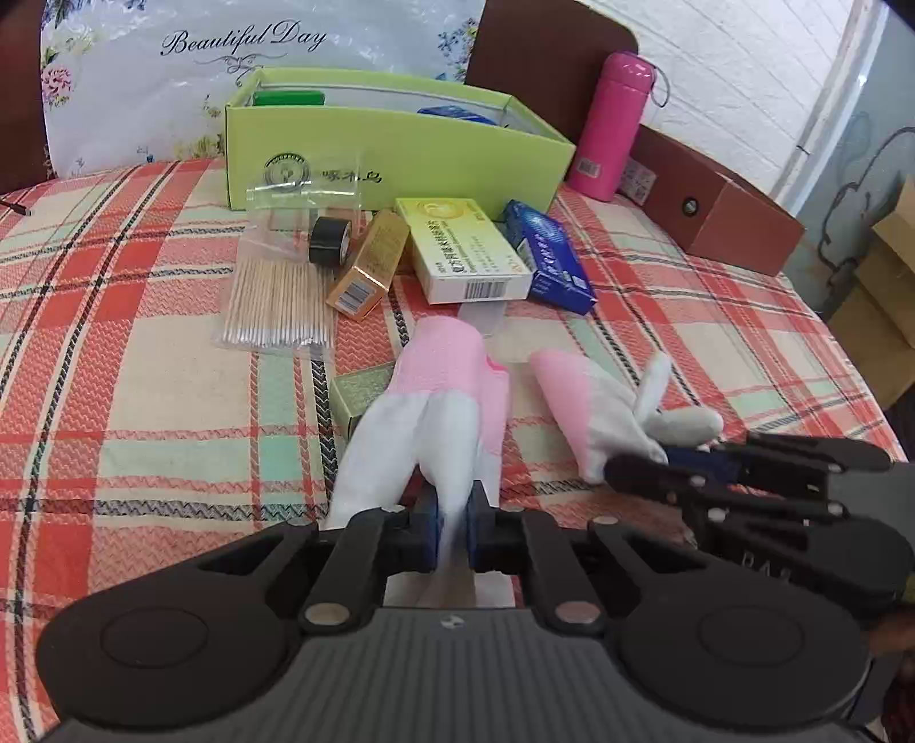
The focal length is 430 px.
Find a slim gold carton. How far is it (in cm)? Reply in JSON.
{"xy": [369, 265], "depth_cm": 22.1}
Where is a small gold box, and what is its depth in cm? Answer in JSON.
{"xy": [359, 394], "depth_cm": 18.0}
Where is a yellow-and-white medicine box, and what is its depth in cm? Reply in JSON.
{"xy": [463, 251], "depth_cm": 26.4}
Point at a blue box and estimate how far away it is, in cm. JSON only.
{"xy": [548, 257], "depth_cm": 29.5}
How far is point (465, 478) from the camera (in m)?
0.135
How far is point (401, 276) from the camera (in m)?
0.277
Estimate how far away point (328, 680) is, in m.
0.044
